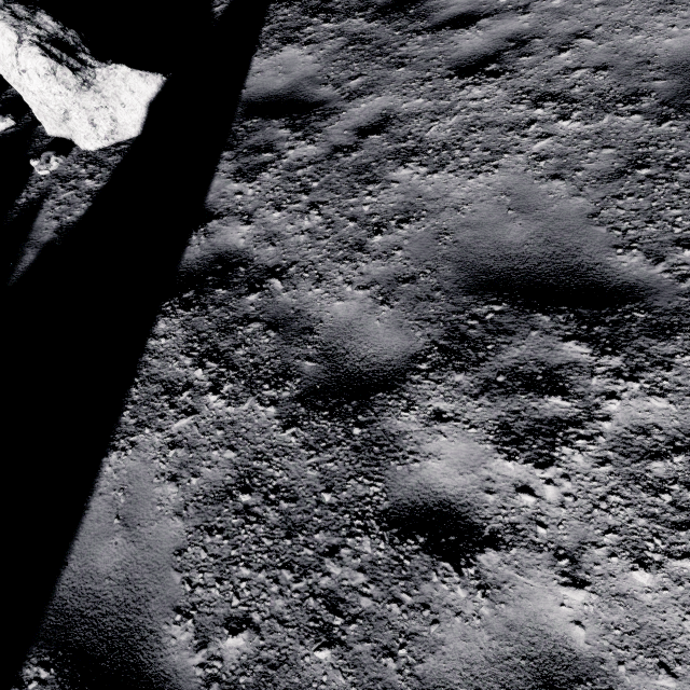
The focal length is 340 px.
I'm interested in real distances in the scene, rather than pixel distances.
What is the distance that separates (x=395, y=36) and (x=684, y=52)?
10.6ft

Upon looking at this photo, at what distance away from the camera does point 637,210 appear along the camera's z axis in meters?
2.75

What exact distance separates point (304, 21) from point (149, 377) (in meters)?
5.96

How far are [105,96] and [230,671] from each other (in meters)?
6.79

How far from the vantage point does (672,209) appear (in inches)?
105

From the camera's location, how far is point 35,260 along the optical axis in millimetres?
4309

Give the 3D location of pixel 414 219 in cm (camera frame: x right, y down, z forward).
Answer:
(67, -121, 332)

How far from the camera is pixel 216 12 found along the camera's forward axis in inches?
247

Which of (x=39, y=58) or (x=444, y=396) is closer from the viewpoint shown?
(x=444, y=396)

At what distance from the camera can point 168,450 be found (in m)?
2.91

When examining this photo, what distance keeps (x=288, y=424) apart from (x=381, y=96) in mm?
3999

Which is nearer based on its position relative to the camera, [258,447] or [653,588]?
[653,588]

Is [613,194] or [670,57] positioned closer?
[613,194]

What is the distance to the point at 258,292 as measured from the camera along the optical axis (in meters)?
3.44

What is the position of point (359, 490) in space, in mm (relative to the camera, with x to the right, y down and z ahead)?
(105, 1049, 2496)

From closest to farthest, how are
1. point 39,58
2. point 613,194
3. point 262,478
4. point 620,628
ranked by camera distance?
point 620,628 < point 262,478 < point 613,194 < point 39,58

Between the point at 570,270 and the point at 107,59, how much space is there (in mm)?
6691

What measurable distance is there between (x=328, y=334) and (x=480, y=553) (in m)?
1.95

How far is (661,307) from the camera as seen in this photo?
240cm

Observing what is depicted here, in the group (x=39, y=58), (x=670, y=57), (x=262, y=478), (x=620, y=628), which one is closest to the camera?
(x=620, y=628)

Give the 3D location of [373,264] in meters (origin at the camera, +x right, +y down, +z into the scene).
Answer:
(0.27, -0.75, 3.23)

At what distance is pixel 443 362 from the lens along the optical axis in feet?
8.78

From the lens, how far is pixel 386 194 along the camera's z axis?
139 inches
